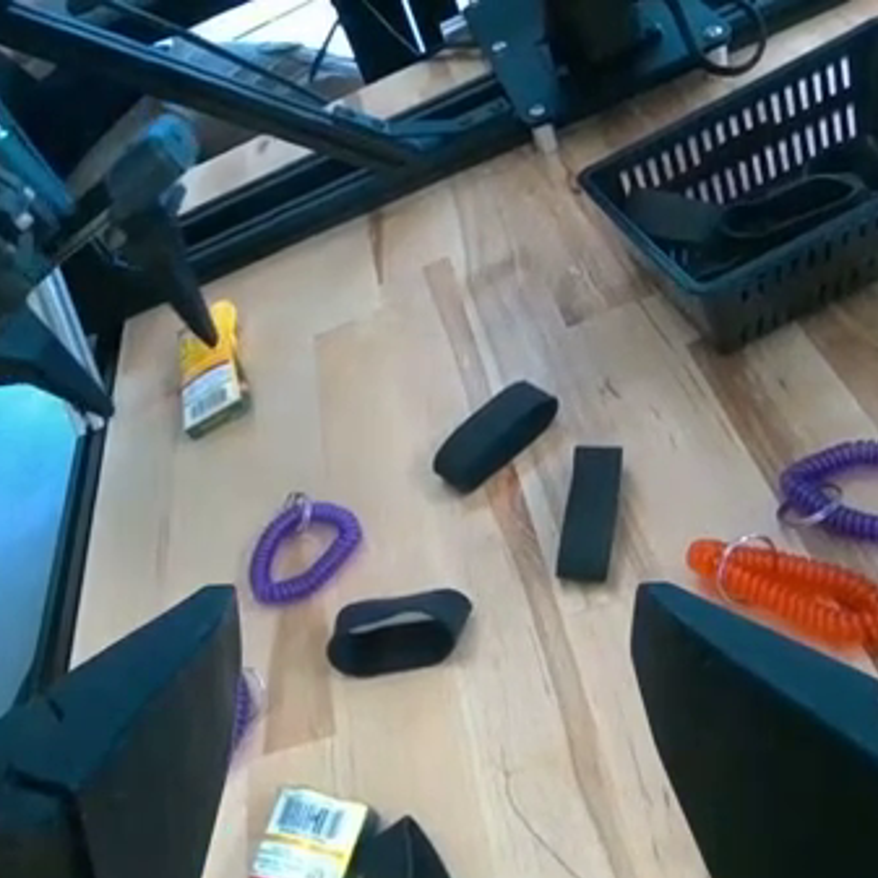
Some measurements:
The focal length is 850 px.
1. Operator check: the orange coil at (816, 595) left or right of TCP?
right
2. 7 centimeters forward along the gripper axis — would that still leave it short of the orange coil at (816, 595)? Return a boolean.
true
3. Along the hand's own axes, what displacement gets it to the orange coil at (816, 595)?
13.5 centimeters right, 8.1 centimeters down, 14.8 centimeters forward
